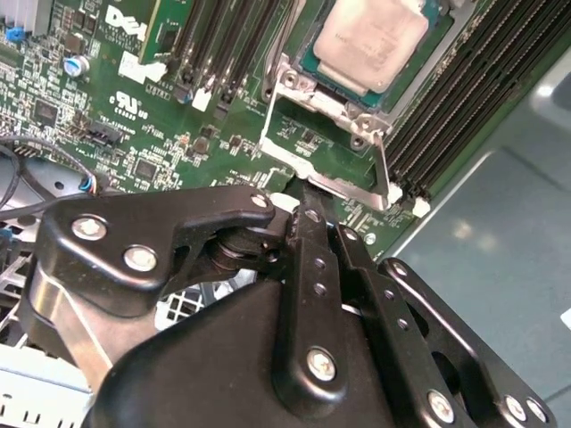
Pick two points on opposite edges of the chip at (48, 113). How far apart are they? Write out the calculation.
Physical size ≈ 1.2 cm
Edge pixels: (34, 109), (57, 116)
Size in pixels = √((57 - 34)² + (116 - 109)²) = 24 px
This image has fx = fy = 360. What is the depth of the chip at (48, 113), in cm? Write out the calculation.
Distance from the camera = focal length · physical size / size in pixels = 360 · 1.2 / 24 = 18.0 cm
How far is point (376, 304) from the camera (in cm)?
8.8
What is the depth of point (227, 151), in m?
0.202
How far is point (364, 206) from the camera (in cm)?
22.3
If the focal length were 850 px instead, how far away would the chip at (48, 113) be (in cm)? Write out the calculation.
Distance from the camera = focal length · physical size / size in pixels = 850 · 1.2 / 24 = 42.5 cm
